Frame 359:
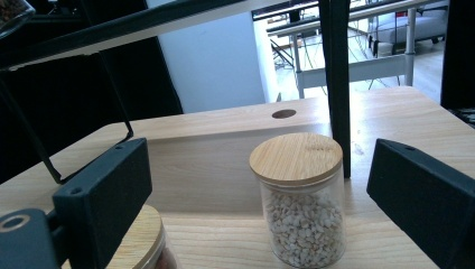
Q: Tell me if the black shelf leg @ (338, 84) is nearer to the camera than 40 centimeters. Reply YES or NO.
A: YES
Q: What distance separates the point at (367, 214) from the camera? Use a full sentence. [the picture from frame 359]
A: The image puts the point at (367, 214) at a depth of 23.1 centimeters.
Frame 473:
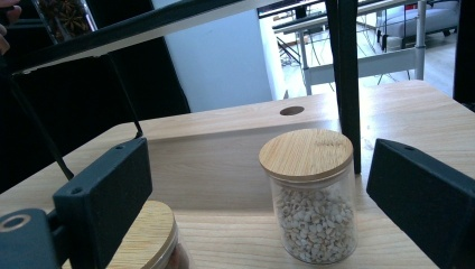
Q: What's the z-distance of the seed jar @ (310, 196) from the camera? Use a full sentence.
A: From the look of it, the seed jar @ (310, 196) is 16.1 centimeters from the camera.
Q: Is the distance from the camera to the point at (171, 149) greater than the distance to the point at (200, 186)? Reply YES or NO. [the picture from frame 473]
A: YES
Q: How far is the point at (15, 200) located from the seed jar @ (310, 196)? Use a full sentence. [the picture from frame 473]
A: The actual distance between the point at (15, 200) and the seed jar @ (310, 196) is close to 54.3 centimeters.
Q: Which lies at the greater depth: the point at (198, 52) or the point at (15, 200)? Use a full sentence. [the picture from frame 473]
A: Of the point at (198, 52) and the point at (15, 200), the camera is farther from the point at (198, 52).
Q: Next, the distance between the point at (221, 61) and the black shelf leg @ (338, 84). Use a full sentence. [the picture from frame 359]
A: Between the point at (221, 61) and the black shelf leg @ (338, 84), the distance is 184.1 centimeters.
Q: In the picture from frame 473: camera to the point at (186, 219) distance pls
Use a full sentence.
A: Along the camera's viewing axis, the point at (186, 219) is 28.8 centimeters out.
